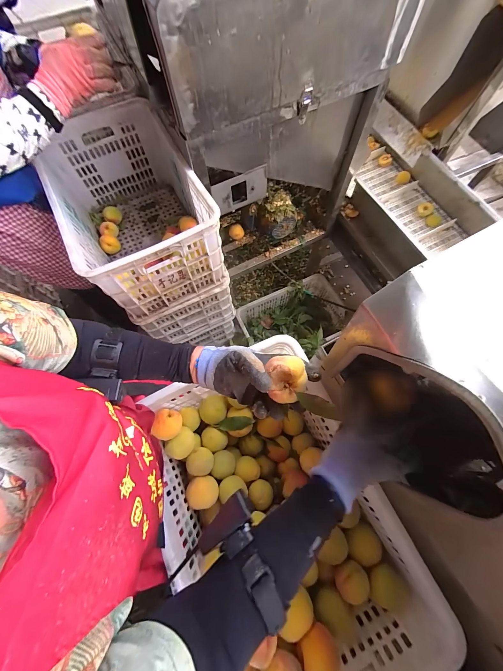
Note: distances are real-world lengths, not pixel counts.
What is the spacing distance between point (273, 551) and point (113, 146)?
42.73 inches

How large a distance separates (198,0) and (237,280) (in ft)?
4.220

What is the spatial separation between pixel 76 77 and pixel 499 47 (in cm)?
138.2

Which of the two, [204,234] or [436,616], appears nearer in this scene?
[436,616]

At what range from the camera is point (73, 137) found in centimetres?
73.1

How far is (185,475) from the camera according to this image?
579mm

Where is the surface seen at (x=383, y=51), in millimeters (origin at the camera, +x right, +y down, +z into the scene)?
(320, -688, 612)

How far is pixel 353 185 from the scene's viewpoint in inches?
45.25

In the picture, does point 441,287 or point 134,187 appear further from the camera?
point 134,187

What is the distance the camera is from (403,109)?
1212 mm

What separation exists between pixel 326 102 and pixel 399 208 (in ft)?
2.548

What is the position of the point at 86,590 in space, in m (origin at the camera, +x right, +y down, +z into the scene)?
(-0.121, 0.187, 0.185)

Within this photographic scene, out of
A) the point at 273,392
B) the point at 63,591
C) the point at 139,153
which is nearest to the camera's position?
the point at 63,591

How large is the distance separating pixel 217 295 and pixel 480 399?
2.578 ft

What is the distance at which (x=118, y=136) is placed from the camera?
0.793 metres

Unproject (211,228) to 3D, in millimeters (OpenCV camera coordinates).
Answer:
(-97, -263, 619)

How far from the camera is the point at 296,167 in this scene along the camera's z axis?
0.840 meters

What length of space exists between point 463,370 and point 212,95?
689 millimetres

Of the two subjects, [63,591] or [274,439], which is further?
[274,439]

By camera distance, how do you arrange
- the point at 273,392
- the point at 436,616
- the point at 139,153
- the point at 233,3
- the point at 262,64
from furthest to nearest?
the point at 139,153, the point at 262,64, the point at 233,3, the point at 436,616, the point at 273,392

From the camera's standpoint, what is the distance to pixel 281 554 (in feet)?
0.863

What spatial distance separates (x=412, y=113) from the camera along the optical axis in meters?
1.192

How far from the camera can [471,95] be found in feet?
3.333
